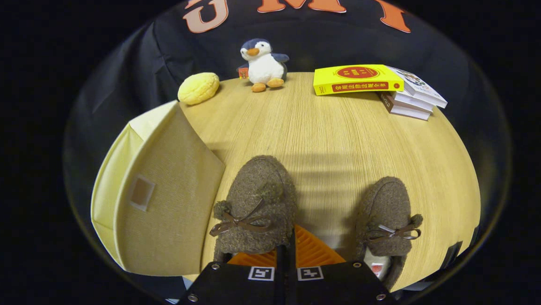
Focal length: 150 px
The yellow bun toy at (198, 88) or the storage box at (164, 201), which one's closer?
the storage box
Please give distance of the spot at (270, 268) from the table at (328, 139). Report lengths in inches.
11.2 inches
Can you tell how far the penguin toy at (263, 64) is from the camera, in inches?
16.6 inches
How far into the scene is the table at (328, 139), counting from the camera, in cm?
29.7 centimeters
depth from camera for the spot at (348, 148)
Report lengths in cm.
27.4 centimeters
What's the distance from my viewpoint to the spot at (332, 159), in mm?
267 millimeters
